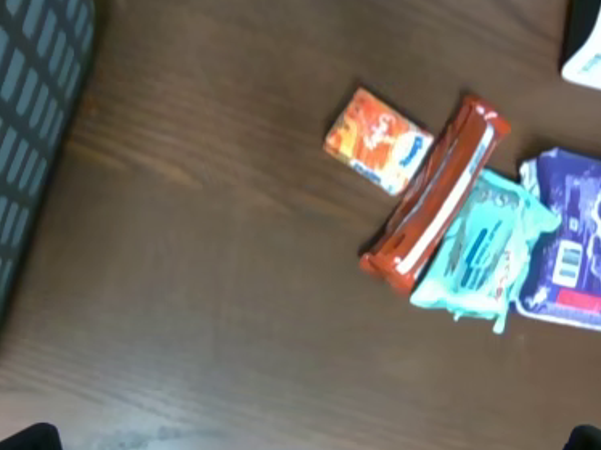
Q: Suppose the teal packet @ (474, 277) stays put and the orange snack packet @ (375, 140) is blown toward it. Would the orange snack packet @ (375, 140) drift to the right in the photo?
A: yes
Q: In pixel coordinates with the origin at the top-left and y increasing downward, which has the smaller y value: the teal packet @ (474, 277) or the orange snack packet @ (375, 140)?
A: the orange snack packet
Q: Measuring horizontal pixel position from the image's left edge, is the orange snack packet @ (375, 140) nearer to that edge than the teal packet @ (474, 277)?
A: yes
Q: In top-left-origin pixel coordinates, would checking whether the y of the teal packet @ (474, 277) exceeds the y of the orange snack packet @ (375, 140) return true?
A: yes
